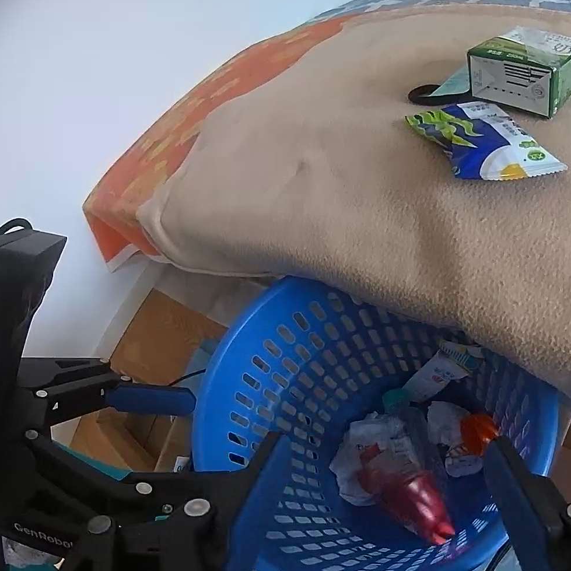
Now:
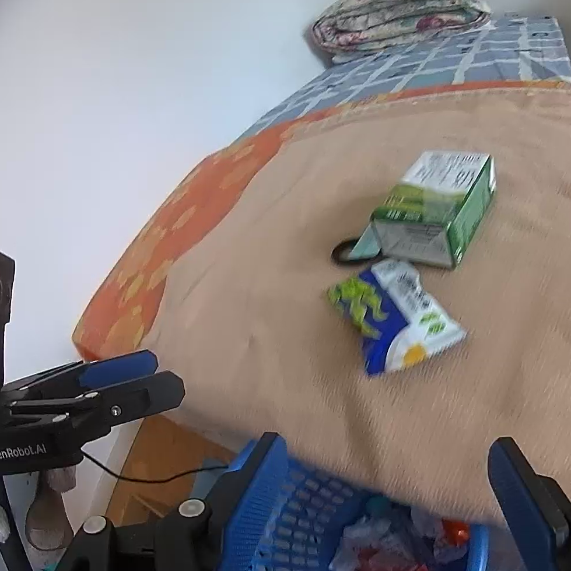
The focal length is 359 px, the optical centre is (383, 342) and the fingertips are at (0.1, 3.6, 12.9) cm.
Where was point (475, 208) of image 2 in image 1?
out of view
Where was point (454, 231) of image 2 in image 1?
[556, 79]
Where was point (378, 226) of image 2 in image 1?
[474, 63]
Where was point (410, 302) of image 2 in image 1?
[507, 128]
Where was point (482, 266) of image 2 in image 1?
out of view
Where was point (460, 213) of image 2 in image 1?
[562, 67]
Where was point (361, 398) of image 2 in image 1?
[442, 211]
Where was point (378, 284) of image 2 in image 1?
[466, 116]
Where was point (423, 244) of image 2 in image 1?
[521, 86]
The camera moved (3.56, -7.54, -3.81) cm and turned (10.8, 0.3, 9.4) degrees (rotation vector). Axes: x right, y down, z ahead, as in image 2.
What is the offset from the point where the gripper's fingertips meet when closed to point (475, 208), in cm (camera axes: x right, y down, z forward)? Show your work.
Same point in image 1: out of view, so can't triangulate
Estimated depth ≈ 25.4 cm
Right of the camera ≈ 7.0 cm
Down from the camera ≈ -10.2 cm
Offset = (right, down, depth) − fingertips = (7.0, -10.2, 25.4) − (0.1, 3.6, 12.9) = (6.9, -13.8, 12.5) cm
Would closing now pinch that exact spot? no
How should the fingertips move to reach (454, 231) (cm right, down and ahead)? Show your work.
Same point in image 1: (556, 79)
Lens distortion: too large to triangulate
Estimated depth ≈ 23.2 cm
Right of the camera ≈ 4.8 cm
Down from the camera ≈ -7.6 cm
Offset = (right, down, depth) − fingertips = (4.8, -7.6, 23.2) − (0.1, 3.6, 12.9) = (4.7, -11.2, 10.3) cm
Would closing now pinch that exact spot? no
